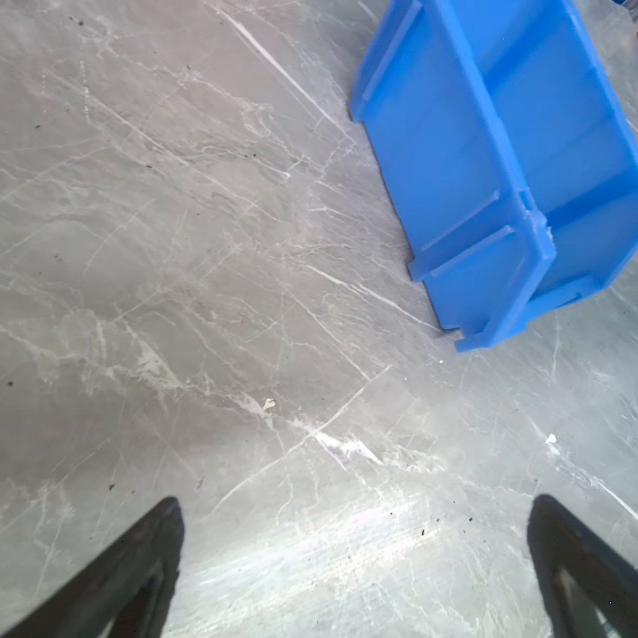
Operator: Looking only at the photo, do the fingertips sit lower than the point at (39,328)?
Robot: Yes.
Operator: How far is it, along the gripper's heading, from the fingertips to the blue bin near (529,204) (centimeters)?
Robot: Approx. 13.2 cm.
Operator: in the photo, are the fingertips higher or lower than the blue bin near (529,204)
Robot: Lower.
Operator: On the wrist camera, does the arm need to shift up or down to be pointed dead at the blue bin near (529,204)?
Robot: Up.
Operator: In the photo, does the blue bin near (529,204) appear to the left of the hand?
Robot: No.
